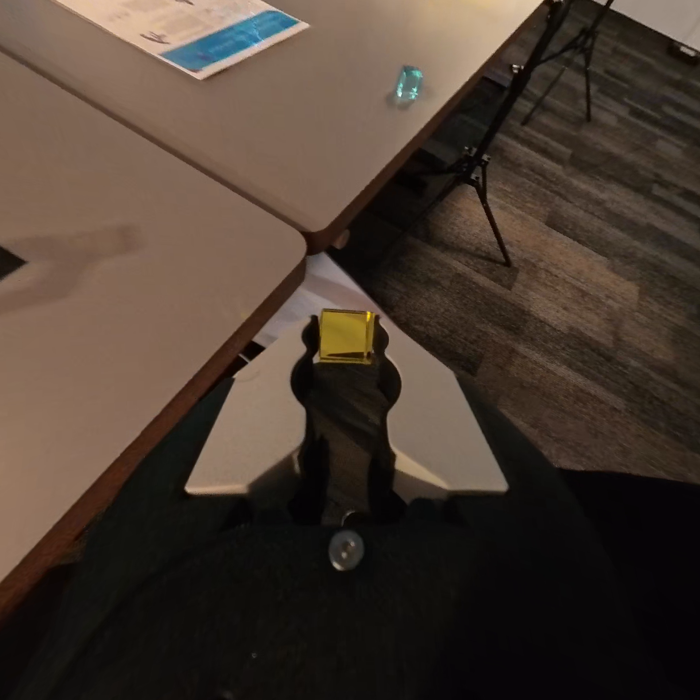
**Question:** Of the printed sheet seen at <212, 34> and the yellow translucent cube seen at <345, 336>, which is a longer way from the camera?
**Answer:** printed sheet

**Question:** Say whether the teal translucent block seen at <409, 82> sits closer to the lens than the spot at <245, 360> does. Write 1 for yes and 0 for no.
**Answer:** 0

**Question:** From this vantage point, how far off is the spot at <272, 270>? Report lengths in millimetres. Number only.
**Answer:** 227

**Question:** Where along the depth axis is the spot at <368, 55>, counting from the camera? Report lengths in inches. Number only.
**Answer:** 16.4

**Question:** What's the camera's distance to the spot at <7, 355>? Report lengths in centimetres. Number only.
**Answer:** 17.1

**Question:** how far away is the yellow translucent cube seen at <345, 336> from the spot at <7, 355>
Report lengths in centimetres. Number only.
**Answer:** 20.2

